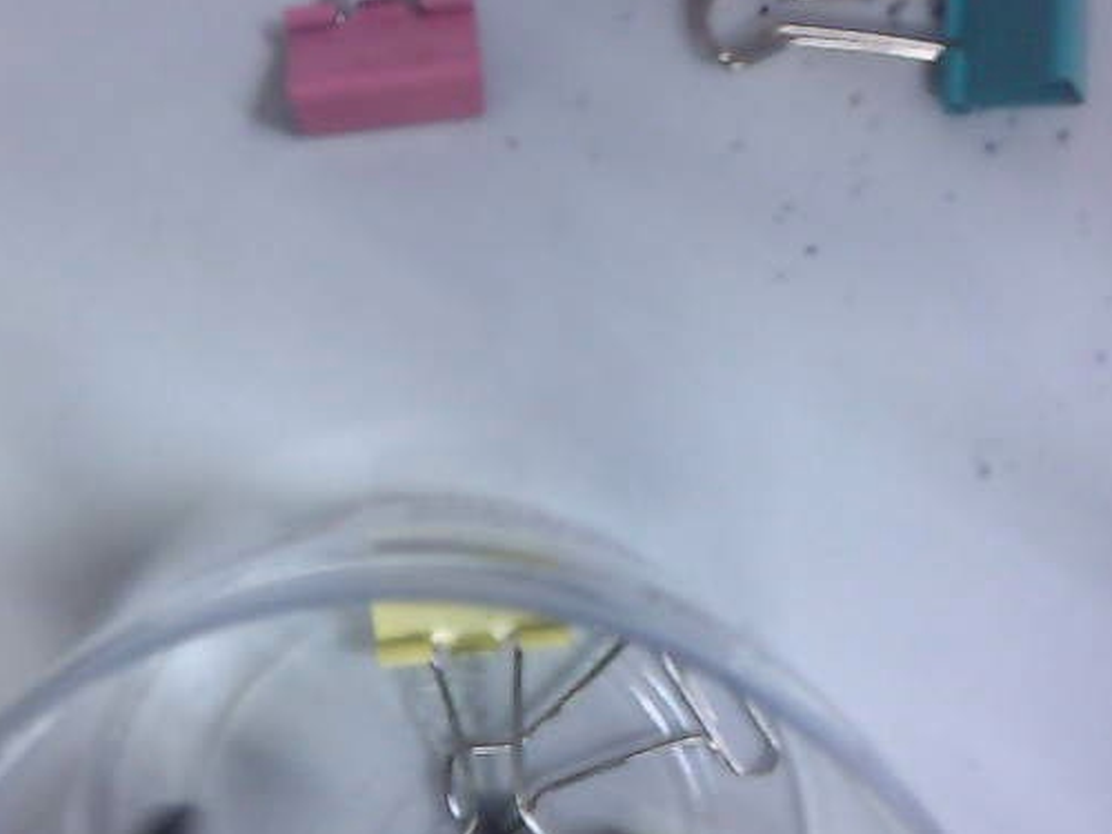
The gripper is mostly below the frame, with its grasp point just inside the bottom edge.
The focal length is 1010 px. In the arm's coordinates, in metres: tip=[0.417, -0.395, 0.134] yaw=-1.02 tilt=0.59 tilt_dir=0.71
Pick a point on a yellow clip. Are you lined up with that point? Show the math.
Yellow clip: at (468, 637)
Going straight down, the gripper lands at: (398, 726)
Error right in the image: about 0.009 m
Error up in the image: about 0.013 m
Image right, in the arm's axes = (cos(yaw), sin(yaw)) = (cos(-1.02), sin(-1.02)) = (0.523, -0.852)
Image up, in the arm's axes = (-sin(yaw), cos(yaw)) = (0.852, 0.523)
Move = error right * image right + error up * image up = 0.009 * (0.523, -0.852) + 0.013 * (0.852, 0.523) = (0.016, -0.001) m
Target = tip + move = (0.417, -0.395) + (0.016, -0.001) = (0.433, -0.396) m
Distance to move = sqrt(0.016^2 + (-0.001)^2) = 0.016 m
Lined up (within 0.02 m)? 0.016 < 0.02, so yes
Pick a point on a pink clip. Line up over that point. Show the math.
Pink clip: at (381, 67)
Going straight down, the gripper lands at: (398, 726)
Error right in the image: about -0.003 m
Error up in the image: about 0.085 m
Image right, in the arm's axes = (cos(yaw), sin(yaw)) = (cos(-1.02), sin(-1.02)) = (0.523, -0.852)
Image up, in the arm's axes = (-sin(yaw), cos(yaw)) = (0.852, 0.523)
Move = error right * image right + error up * image up = -0.003 * (0.523, -0.852) + 0.085 * (0.852, 0.523) = (0.071, 0.047) m
Target = tip + move = (0.417, -0.395) + (0.071, 0.047) = (0.488, -0.348) m
Distance to move = sqrt(0.071^2 + 0.047^2) = 0.085 m
Lined up to begin with (within 0.02 m)? 0.085 >= 0.02, so no
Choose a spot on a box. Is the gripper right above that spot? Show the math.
Box: at (263, 623)
Going straight down, the gripper lands at: (398, 726)
Error right in the image: about -0.019 m
Error up in the image: about 0.013 m
Image right, in the arm's axes = (cos(yaw), sin(yaw)) = (cos(-1.02), sin(-1.02)) = (0.523, -0.852)
Image up, in the arm's axes = (-sin(yaw), cos(yaw)) = (0.852, 0.523)
Move = error right * image right + error up * image up = -0.019 * (0.523, -0.852) + 0.013 * (0.852, 0.523) = (0.001, 0.023) m
Target = tip + move = (0.417, -0.395) + (0.001, 0.023) = (0.418, -0.372) m
Distance to move = sqrt(0.001^2 + 0.023^2) = 0.023 m
Lined up (within 0.02 m)? 0.023 >= 0.02, so no
